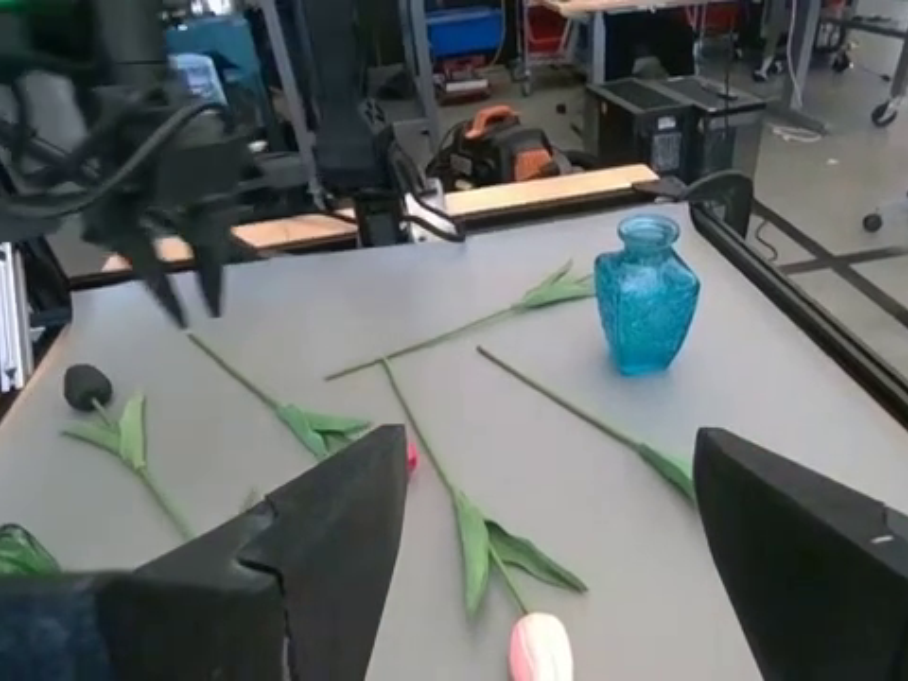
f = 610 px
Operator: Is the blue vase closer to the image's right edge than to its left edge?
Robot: Yes
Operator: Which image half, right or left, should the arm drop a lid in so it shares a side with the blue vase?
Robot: Right
